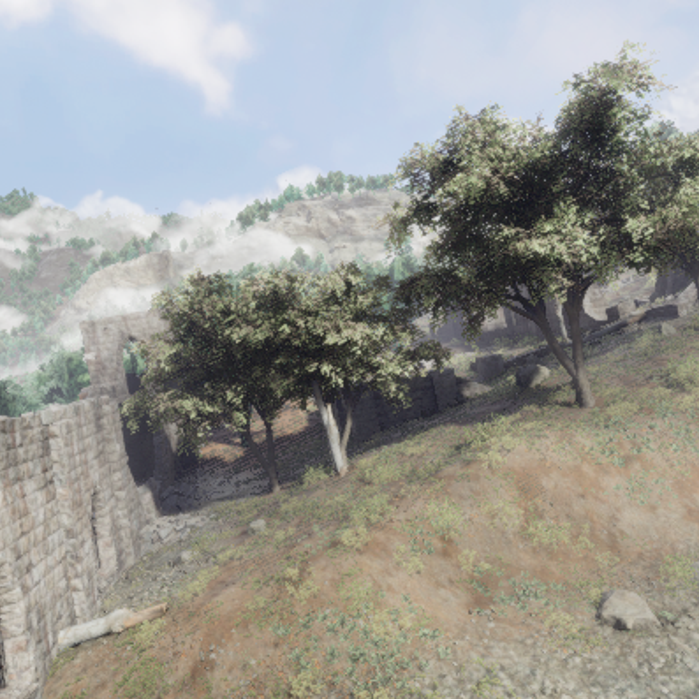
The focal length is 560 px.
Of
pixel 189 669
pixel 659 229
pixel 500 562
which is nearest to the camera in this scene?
pixel 189 669

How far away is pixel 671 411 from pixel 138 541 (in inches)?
789

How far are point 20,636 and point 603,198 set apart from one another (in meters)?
23.2

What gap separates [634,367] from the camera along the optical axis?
85.6 ft

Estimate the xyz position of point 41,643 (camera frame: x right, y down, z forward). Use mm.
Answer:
(-7265, 6917, 12574)

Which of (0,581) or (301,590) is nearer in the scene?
(0,581)

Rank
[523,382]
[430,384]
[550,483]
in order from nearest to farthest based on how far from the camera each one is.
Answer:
[550,483] < [523,382] < [430,384]

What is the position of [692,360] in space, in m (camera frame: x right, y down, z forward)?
(12.73, 0.41, 22.69)

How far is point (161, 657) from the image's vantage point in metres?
12.2

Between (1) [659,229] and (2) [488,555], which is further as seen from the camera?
(1) [659,229]

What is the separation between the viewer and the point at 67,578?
14897 millimetres

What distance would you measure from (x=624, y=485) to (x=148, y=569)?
15.8 meters

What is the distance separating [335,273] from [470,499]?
1056cm

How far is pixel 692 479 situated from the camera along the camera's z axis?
721 inches

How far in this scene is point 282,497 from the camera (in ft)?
74.1

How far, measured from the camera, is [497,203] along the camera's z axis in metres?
20.7

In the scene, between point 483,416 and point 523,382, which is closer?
point 483,416

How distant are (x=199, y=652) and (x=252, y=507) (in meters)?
10.4

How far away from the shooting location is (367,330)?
20874 mm

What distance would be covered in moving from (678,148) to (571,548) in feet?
45.2

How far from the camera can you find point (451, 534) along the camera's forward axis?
16219 mm

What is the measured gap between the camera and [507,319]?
5471 centimetres

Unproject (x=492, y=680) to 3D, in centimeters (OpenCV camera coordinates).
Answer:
(288, 688, 1213)
